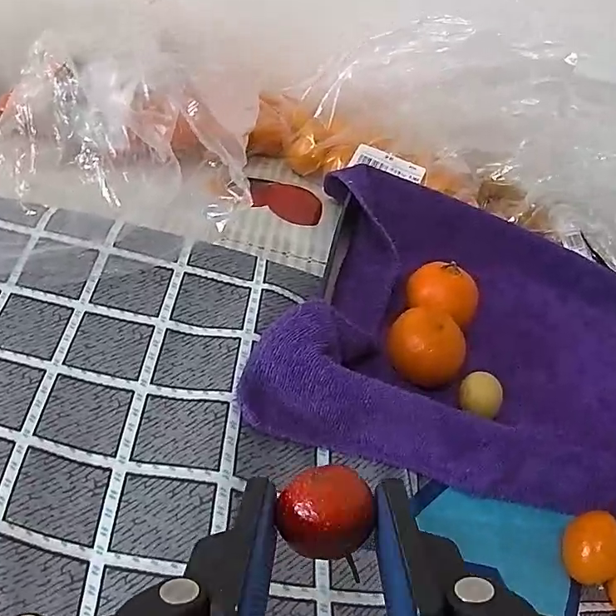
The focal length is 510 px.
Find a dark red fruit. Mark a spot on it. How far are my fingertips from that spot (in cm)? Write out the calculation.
Where the fingertips would meet: at (323, 497), depth ≈ 13.1 cm
Dark red fruit: at (324, 510), depth ≈ 10.6 cm
Ahead = object depth − fingertip depth = 10.6 − 13.1 = -2.5 cm
Right of the fingertips ≈ 0.0 cm
Down from the fingertips ≈ -0.3 cm
Distance = √(ahead² + right² + down²) = √((-2.5)² + 0.0² + (-0.3)²) = 2.5 cm
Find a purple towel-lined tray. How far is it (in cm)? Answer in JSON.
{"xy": [564, 318], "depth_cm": 35.1}
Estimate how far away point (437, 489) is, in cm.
22.4
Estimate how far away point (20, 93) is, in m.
0.248
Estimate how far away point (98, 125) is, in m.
0.270
